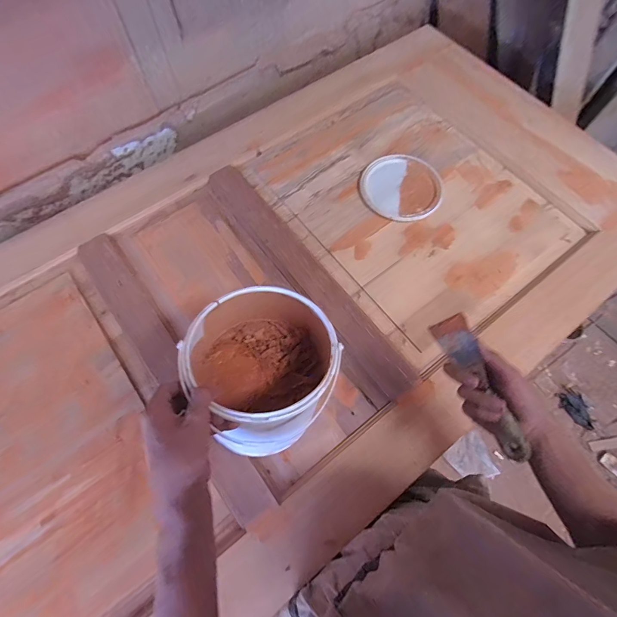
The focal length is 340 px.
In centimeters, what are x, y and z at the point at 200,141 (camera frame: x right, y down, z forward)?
(-31.2, -48.1, 99.2)

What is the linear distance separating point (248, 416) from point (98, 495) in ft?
1.155

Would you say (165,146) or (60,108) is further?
(165,146)

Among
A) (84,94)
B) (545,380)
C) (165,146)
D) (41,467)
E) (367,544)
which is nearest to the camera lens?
(367,544)

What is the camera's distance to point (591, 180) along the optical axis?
2.590ft

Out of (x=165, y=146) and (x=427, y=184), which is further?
(x=165, y=146)

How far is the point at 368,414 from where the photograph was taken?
58.5cm

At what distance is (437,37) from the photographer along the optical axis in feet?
3.120

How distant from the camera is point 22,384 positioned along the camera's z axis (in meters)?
0.589

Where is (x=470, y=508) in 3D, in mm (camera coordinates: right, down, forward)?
(167, 205, 353)

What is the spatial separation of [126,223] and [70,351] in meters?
0.292

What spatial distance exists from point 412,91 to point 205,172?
1.886 ft

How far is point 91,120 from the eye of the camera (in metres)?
0.800

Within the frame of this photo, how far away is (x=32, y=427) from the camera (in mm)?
565

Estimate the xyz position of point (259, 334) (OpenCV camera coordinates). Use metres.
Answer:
(-0.074, 0.039, 0.518)

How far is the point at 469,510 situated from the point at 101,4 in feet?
3.366

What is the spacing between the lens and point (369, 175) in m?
0.762

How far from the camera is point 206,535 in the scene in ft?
1.037

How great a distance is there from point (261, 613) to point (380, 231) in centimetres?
67.8

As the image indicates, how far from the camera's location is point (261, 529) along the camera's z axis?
0.511 m

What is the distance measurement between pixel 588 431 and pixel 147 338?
73.11 inches

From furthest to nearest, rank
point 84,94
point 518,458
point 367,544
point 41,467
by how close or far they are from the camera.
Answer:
point 84,94 → point 41,467 → point 367,544 → point 518,458

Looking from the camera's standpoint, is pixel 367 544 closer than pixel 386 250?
Yes
